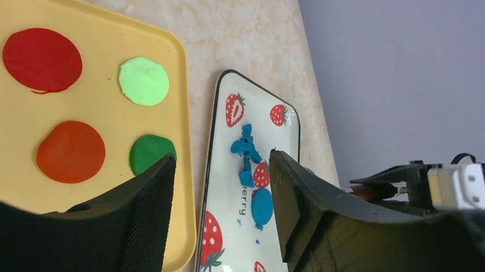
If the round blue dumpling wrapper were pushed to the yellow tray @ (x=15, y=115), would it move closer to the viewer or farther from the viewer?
closer

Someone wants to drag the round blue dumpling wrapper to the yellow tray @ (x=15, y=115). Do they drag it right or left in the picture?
left

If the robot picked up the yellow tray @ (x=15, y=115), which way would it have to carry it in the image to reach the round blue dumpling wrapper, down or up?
down

